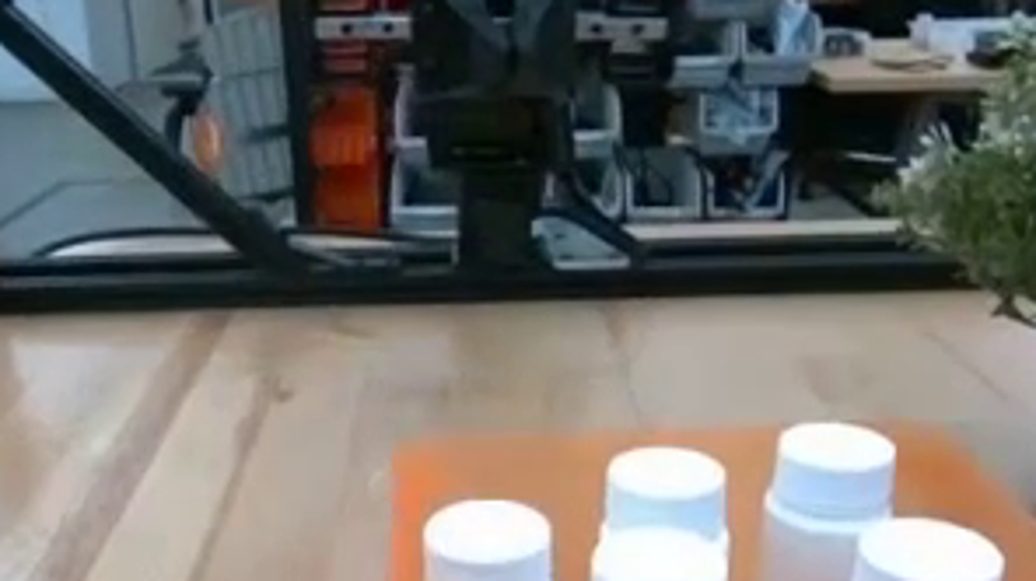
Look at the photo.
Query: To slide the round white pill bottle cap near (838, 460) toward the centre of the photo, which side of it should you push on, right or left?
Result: Right
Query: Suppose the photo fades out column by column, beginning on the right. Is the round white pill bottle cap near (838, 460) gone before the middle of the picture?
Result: Yes
